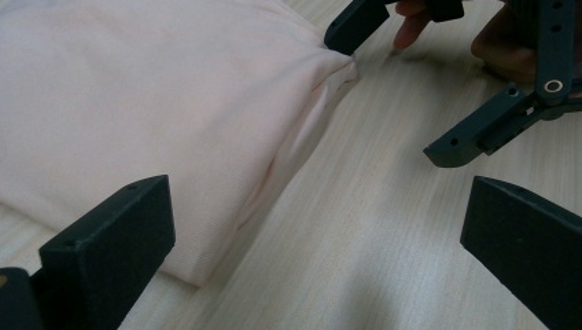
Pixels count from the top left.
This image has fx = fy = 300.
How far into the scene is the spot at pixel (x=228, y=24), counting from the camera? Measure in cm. 20.8 cm
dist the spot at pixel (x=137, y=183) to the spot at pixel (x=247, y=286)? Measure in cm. 6.5 cm
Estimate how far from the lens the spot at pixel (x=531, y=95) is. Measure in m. 0.113 m
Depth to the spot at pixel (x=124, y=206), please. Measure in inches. 2.6 in
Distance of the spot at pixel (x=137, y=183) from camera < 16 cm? yep
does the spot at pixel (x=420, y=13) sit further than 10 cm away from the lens yep
